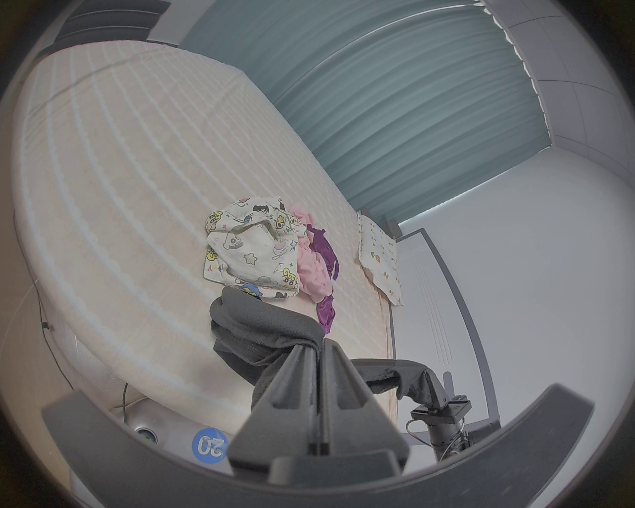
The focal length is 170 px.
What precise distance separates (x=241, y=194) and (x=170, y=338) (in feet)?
1.241

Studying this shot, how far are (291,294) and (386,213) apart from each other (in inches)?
66.20

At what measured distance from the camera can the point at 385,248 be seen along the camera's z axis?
4.046 feet

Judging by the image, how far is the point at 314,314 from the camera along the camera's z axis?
18.78 inches

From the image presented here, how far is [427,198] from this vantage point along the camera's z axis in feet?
5.008

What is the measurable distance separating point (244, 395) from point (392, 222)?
1.844m

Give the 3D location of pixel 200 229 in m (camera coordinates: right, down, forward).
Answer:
(-0.234, -0.050, 0.307)

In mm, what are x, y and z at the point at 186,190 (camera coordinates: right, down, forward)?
(-279, -137, 302)

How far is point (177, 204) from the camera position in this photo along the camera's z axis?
0.277 meters

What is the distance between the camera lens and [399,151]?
4.345 ft

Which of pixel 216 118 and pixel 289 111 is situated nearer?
pixel 216 118

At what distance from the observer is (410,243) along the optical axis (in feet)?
4.422

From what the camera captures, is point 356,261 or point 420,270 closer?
point 356,261

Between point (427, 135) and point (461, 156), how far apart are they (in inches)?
16.18

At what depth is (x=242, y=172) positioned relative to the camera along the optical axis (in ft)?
1.550

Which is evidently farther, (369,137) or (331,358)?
(369,137)

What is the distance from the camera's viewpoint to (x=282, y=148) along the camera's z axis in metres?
0.797

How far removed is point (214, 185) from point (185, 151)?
0.408 ft

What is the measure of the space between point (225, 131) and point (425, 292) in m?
1.277

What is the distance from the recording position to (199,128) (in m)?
0.378

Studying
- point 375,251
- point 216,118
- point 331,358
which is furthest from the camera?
point 375,251

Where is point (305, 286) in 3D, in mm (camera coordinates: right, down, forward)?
(-26, 78, 409)

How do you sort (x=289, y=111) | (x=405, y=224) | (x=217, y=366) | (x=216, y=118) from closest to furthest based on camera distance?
(x=217, y=366), (x=216, y=118), (x=289, y=111), (x=405, y=224)
